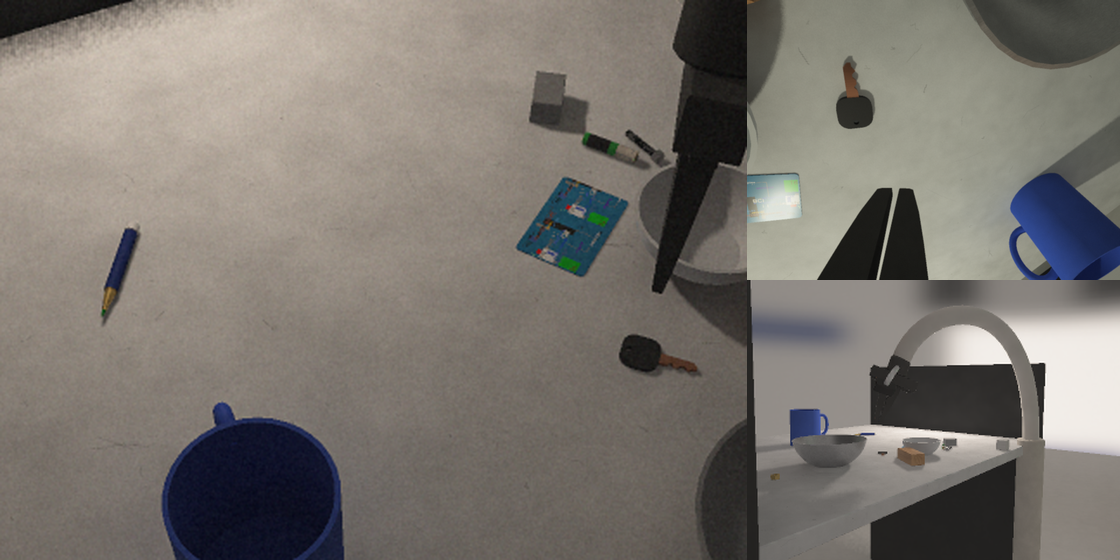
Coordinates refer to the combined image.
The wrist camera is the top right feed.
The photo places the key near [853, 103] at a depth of 17.5cm.
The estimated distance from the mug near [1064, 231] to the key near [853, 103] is 26.1cm.
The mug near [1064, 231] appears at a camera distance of 26.4cm.
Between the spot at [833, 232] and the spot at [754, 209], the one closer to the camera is the spot at [754, 209].
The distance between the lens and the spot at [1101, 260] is 29.8cm.
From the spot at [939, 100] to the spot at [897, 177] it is 8.9cm.
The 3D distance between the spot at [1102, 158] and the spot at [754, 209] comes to 43.5cm.
